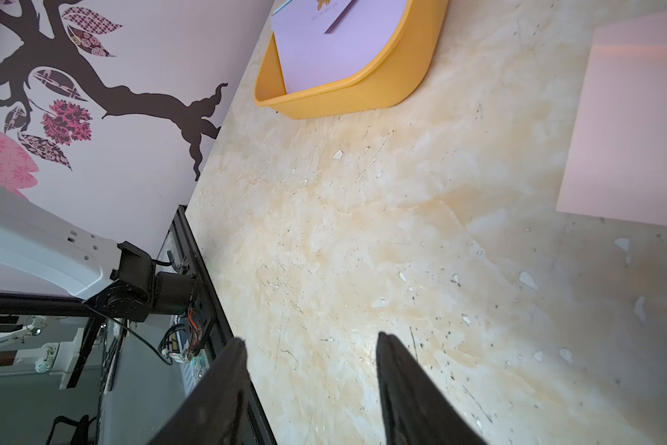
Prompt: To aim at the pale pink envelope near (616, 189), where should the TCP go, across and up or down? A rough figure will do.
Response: Go 16 centimetres right and 3 centimetres up.

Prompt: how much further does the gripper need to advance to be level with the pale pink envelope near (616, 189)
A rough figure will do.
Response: About 6 centimetres along the axis.

